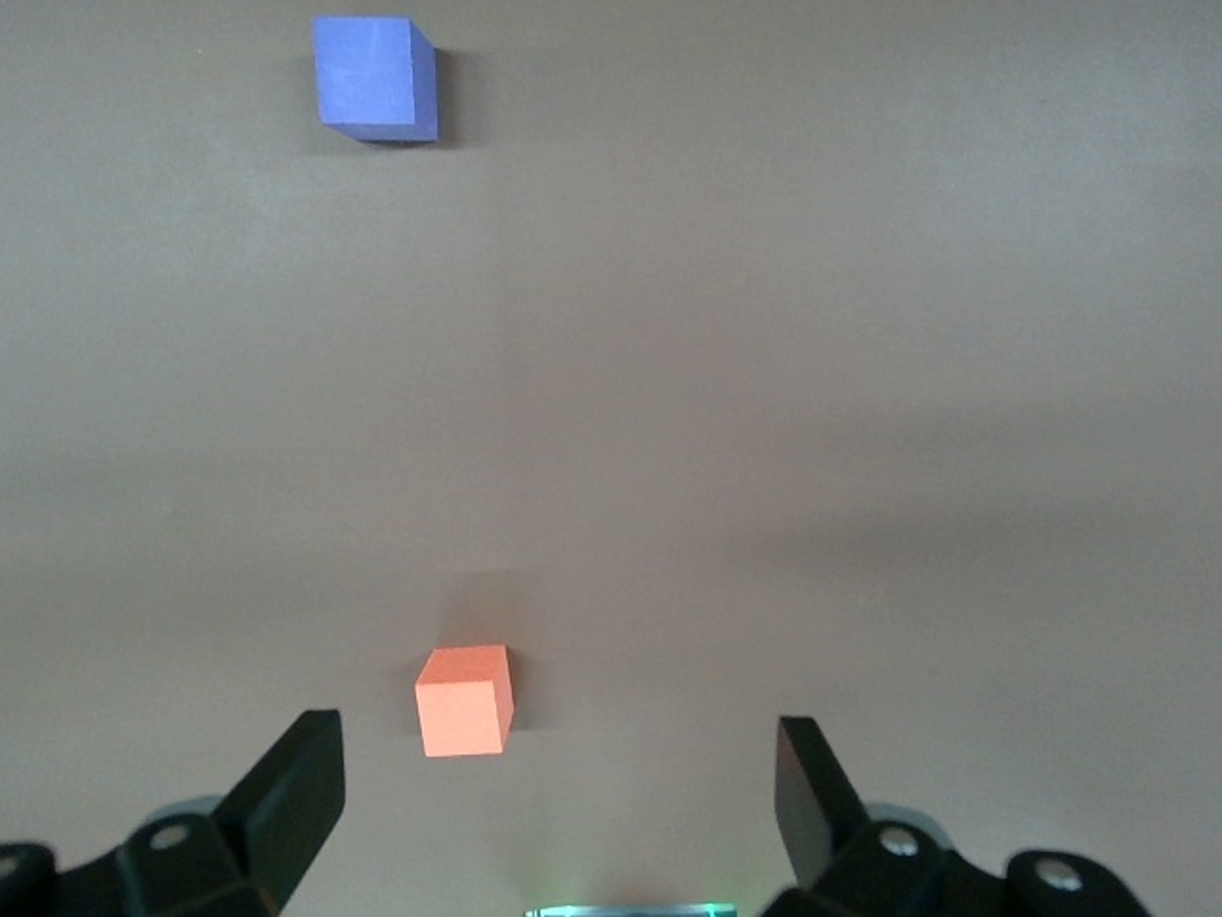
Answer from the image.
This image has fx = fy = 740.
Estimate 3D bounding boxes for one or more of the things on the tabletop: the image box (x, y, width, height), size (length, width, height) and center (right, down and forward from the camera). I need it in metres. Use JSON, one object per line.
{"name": "blue cube", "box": [313, 17, 126, 124], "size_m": [0.066, 0.065, 0.059], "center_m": [-0.148, -0.242, 0.483]}
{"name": "orange cube", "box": [414, 646, 100, 111], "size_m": [0.070, 0.065, 0.058], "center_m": [-0.111, 0.189, 0.592]}

